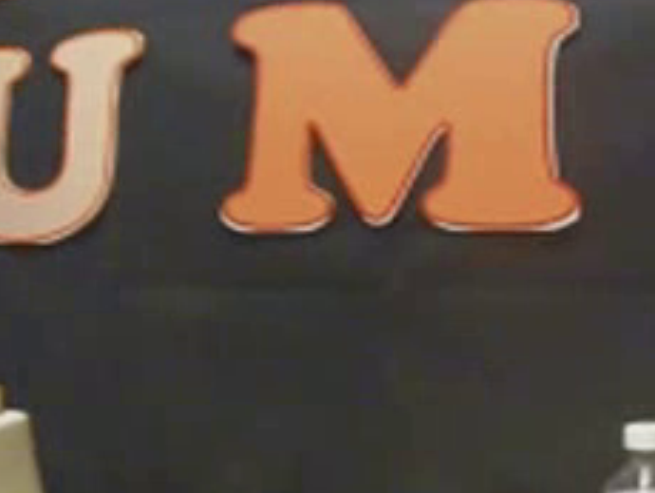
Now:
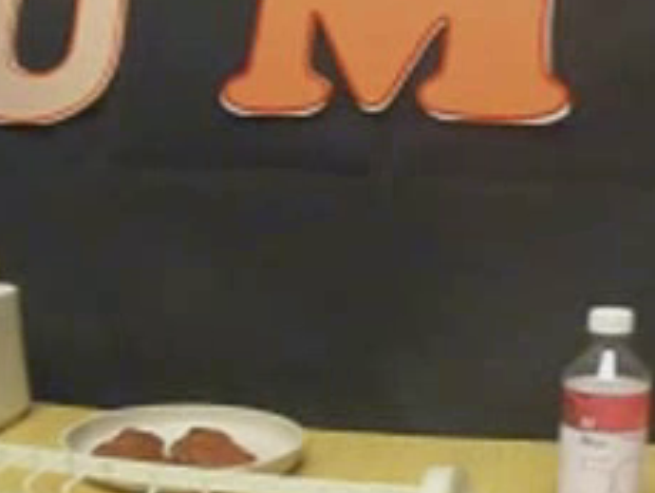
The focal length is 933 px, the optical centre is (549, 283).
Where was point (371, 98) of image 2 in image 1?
[376, 210]
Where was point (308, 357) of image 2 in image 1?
[334, 477]
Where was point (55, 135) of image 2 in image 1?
[55, 255]
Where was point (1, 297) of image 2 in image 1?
[12, 425]
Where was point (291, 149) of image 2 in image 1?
[298, 266]
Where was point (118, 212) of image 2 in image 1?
[124, 335]
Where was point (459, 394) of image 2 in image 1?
out of view
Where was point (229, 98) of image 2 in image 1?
[230, 215]
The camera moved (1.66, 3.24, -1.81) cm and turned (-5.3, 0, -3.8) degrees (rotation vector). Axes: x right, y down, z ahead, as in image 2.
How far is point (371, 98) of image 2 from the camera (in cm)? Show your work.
In image 1: (376, 210)
Lens distortion: too large to triangulate
Estimated depth ≈ 83.8 cm
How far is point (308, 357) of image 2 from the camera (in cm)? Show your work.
In image 1: (334, 477)
Lens distortion: too large to triangulate
Estimated depth ≈ 85.8 cm
